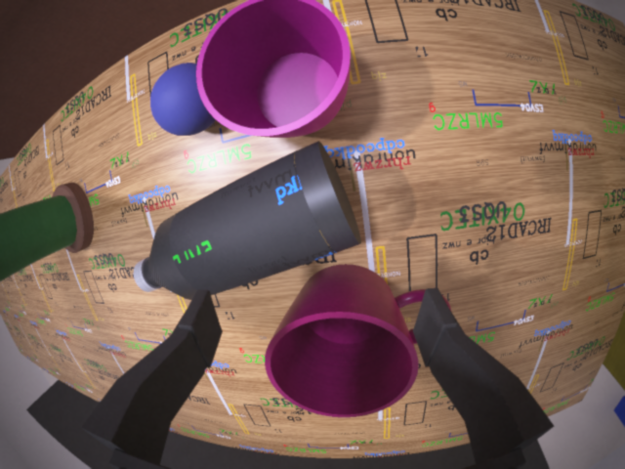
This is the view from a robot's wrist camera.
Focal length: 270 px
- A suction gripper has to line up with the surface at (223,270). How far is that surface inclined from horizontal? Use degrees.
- 22°.
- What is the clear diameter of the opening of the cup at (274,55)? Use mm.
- 72 millimetres.
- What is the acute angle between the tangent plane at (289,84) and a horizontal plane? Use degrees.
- 0°.
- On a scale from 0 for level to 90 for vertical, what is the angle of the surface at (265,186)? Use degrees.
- 40°.
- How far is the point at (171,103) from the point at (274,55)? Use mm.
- 81 millimetres.
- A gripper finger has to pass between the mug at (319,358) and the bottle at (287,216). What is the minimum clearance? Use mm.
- 18 millimetres.
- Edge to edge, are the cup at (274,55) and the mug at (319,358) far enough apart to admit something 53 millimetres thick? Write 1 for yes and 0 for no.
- 1
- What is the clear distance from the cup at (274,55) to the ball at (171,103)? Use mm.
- 14 millimetres.
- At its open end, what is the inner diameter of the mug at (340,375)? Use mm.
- 90 millimetres.
